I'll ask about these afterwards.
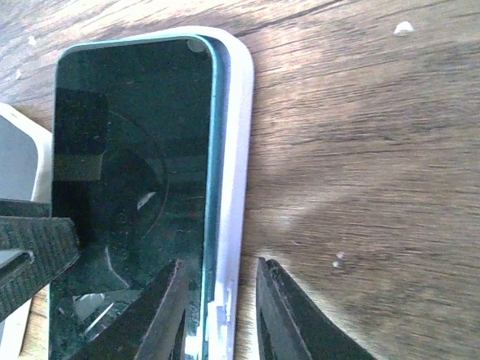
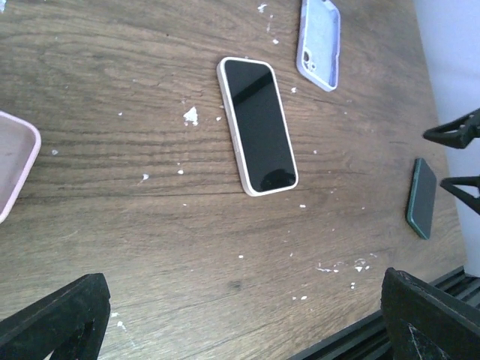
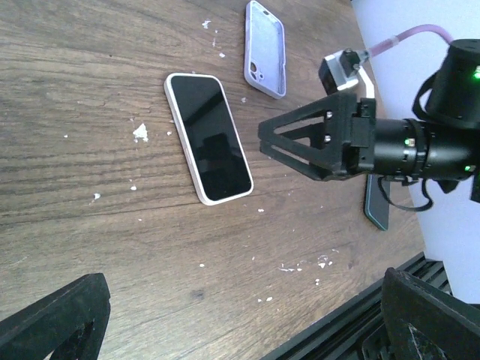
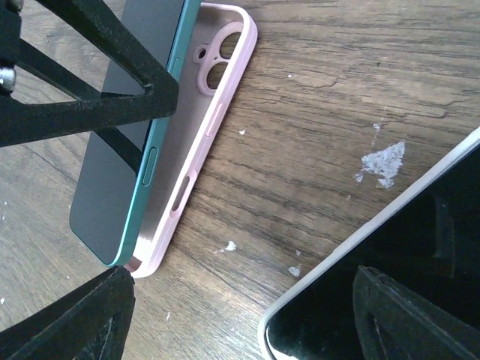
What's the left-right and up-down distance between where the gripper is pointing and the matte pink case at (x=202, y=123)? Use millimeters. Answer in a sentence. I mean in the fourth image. The alignment correction needed for the matte pink case at (x=202, y=123) in the end effector's frame is 21 mm to the left and 35 mm up.
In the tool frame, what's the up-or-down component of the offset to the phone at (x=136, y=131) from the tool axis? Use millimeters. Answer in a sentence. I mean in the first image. In the eye-in-hand camera, the up/down gap between the gripper's aim and the phone at (x=136, y=131) is 33 mm up.
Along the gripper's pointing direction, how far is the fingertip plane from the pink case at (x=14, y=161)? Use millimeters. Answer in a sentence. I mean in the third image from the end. Moving straight along its axis, the tool tip reaches the level of the pink case at (x=14, y=161) after 112 mm.
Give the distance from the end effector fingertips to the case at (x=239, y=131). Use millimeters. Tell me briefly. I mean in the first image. The case at (x=239, y=131) sits 46 mm from the gripper's fingertips.
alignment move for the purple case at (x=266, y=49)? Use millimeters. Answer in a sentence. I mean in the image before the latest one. Before approaching the purple case at (x=266, y=49), the arm must first move 36 mm to the right and 69 mm up.
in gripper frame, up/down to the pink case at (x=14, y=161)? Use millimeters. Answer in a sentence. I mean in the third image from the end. To line the gripper up with the pink case at (x=14, y=161) in its own frame, it must move 2 mm up.
